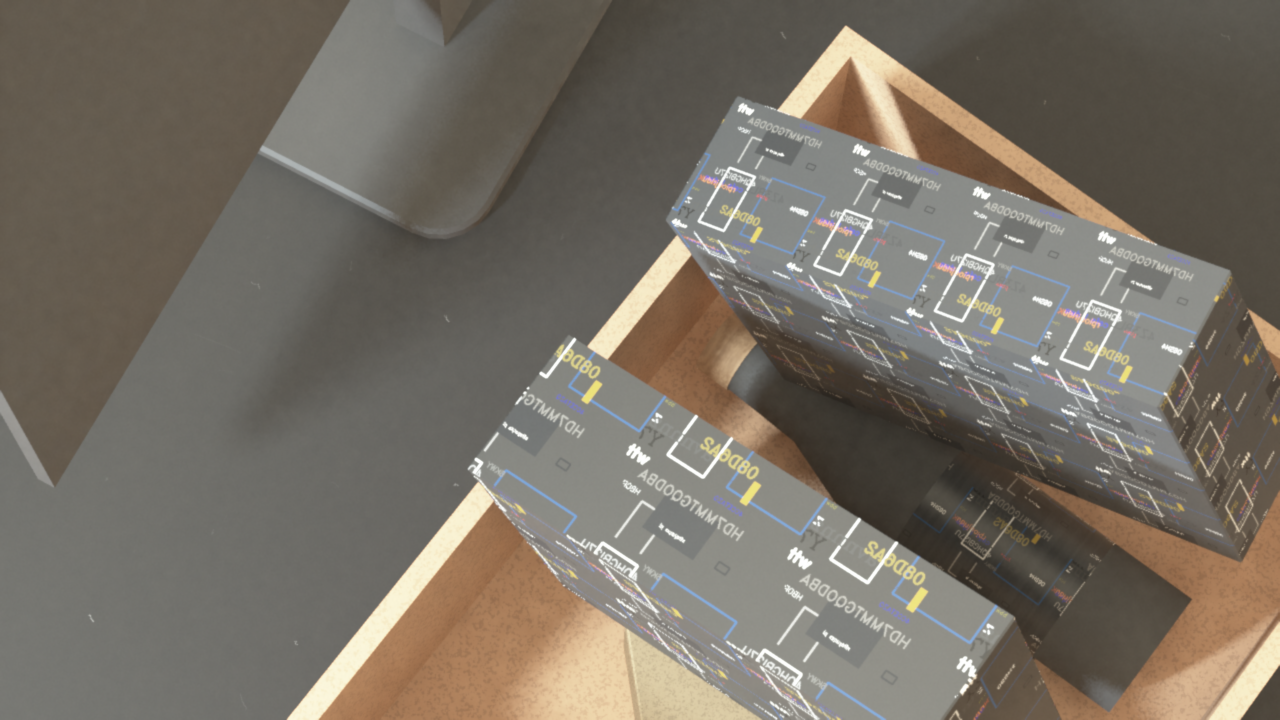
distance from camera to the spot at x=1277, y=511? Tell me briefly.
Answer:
About 1.53 m.
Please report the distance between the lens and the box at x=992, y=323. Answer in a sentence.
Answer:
The depth is 1.30 m.
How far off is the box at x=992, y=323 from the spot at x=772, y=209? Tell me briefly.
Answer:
Looks like 0.11 m.
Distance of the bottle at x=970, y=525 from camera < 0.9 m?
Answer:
Nope
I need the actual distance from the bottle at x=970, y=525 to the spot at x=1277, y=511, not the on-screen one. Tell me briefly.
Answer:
0.16 m or so.
